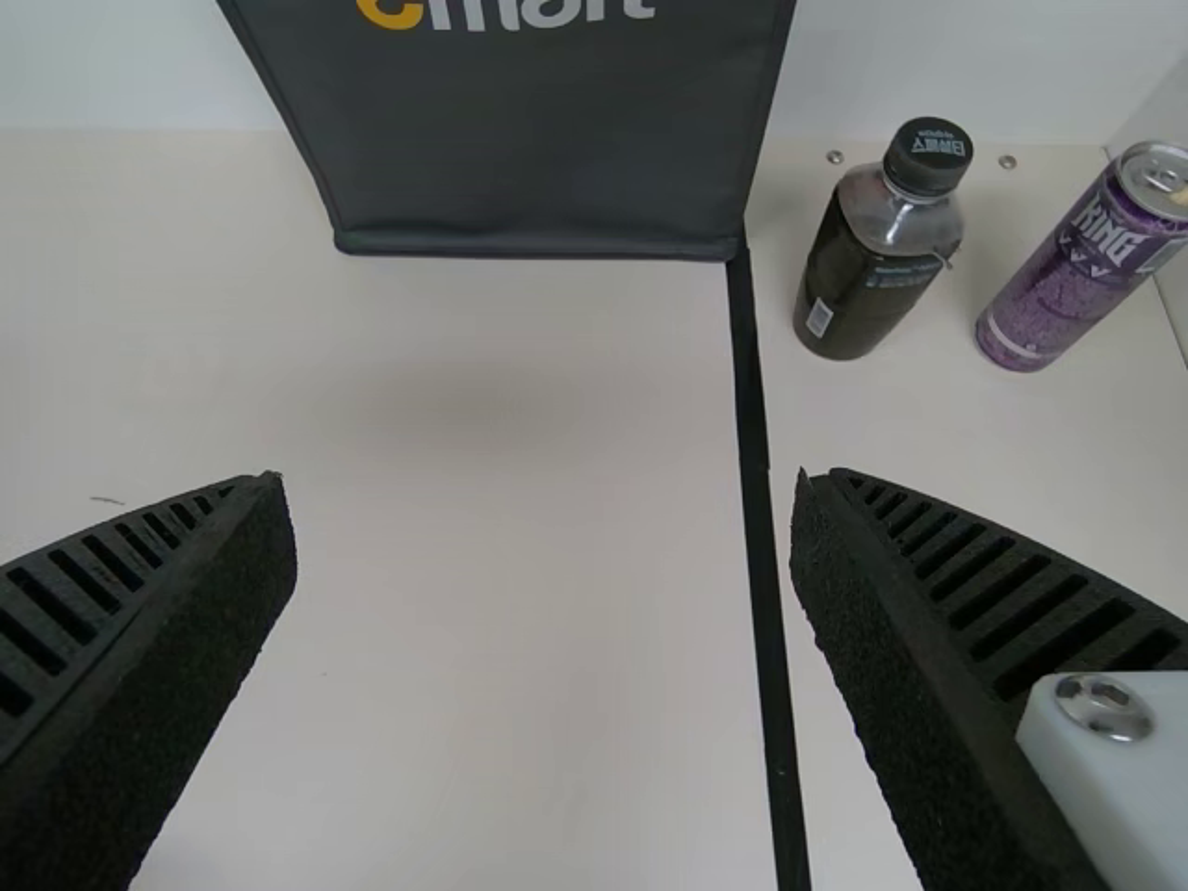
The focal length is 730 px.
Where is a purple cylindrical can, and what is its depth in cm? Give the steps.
Location: (1123, 231)
Opposite edges: (1058, 224), (1127, 294)
Size in pixels = sqrt((1127 - 1058)^2 + (294 - 224)^2) = 98 px
Real size: about 5.5 cm
Distance from the camera = focal length * real size / size in pixels = 730 * 5.5 / 98 = 41.0 cm
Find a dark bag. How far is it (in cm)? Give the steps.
Location: (570, 129)
Opposite edges: (290, 129), (761, 129)
Size in pixels = 761 - 290 = 471 px
Real size: about 29.3 cm
Distance from the camera = focal length * real size / size in pixels = 730 * 29.3 / 471 = 45.4 cm
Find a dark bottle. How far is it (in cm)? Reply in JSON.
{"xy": [893, 223], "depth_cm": 39.2}
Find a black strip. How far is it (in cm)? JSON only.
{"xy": [789, 836], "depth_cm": 38.5}
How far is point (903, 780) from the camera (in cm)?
7.7
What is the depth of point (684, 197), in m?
0.495
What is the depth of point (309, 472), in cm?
47.2
